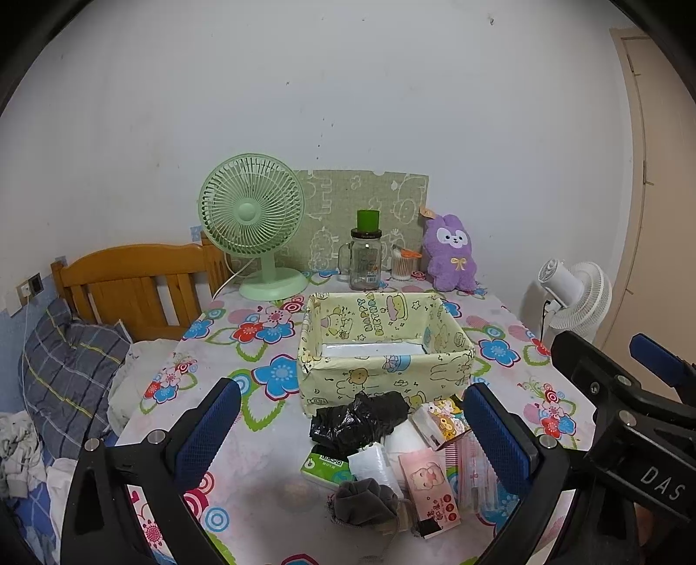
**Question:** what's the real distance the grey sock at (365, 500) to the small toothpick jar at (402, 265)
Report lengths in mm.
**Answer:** 583

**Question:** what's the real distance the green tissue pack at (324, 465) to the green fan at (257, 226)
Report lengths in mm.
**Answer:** 417

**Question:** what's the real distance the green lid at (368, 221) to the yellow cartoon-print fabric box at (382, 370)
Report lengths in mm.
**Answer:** 397

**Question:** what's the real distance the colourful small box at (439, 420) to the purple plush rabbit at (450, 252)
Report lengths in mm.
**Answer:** 481

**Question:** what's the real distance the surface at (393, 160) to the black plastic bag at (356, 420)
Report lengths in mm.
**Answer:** 635

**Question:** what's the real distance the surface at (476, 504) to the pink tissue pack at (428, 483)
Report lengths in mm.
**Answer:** 60

